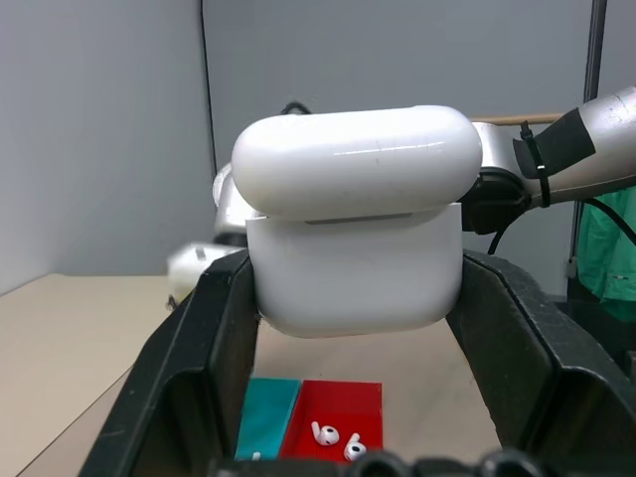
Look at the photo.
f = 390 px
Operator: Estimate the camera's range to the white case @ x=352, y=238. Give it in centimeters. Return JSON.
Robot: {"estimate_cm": 8.7}
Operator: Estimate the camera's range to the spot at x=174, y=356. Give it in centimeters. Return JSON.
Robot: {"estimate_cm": 6.2}
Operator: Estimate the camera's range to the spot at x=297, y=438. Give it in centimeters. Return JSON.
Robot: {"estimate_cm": 30.7}
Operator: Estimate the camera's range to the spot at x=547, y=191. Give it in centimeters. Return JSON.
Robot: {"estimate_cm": 30.3}
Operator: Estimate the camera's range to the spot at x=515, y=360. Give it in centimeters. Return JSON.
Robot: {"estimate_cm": 6.7}
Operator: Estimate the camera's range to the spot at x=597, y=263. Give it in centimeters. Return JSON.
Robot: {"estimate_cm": 93.3}
